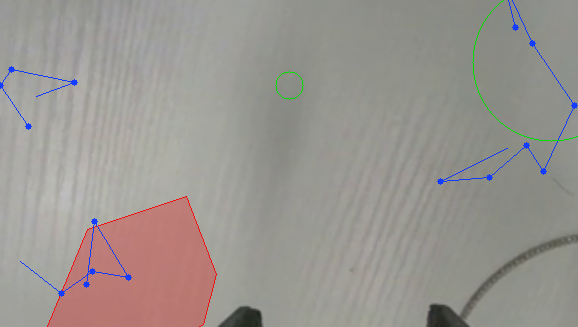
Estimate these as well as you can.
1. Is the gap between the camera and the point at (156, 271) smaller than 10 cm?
no
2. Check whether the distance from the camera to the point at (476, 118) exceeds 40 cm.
no
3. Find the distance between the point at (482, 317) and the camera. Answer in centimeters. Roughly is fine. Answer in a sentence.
The point at (482, 317) has a depth from the camera of 25 cm.
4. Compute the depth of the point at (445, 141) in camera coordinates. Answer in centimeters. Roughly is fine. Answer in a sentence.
The distance between the lens and the point at (445, 141) is 23 cm.
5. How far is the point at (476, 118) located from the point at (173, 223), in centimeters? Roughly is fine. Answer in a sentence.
The real-world distance between the point at (476, 118) and the point at (173, 223) is approximately 11 cm.
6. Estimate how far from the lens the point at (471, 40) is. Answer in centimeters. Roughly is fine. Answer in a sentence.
The camera's distance to the point at (471, 40) comes out to 22 cm.
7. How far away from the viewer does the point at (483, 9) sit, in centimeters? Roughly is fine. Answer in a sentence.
The range from the camera to the point at (483, 9) is 22 cm.
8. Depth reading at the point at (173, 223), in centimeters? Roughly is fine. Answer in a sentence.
Seen from the camera, the point at (173, 223) lies at a depth of 23 cm.
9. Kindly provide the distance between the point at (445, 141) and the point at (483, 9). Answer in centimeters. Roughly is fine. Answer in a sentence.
Taking depth into account, the point at (445, 141) and the point at (483, 9) are 5 cm apart.
